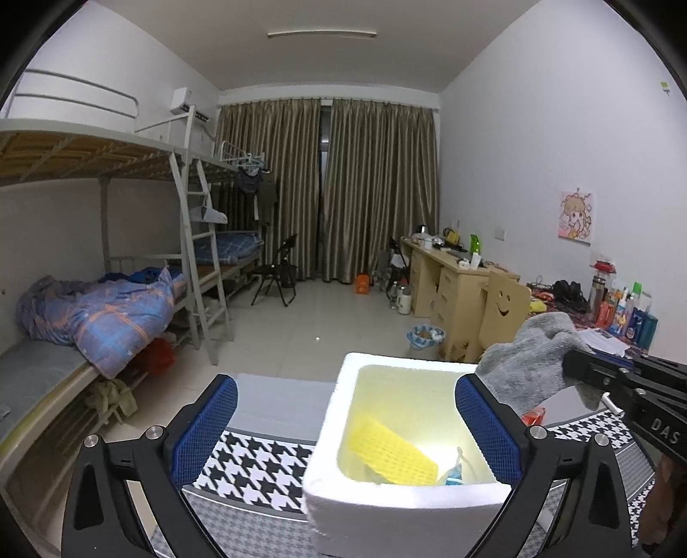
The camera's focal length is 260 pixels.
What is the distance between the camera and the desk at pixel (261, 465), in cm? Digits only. 29.3
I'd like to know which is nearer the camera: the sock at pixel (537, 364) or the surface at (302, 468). sock at pixel (537, 364)
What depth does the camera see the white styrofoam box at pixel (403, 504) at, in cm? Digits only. 11.9
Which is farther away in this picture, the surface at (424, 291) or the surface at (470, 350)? surface at (424, 291)
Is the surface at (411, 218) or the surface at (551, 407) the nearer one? surface at (551, 407)
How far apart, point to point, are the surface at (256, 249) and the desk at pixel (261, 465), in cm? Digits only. 333.9
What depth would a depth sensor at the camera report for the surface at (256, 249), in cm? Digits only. 333.3
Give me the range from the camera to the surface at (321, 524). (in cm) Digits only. 14.3
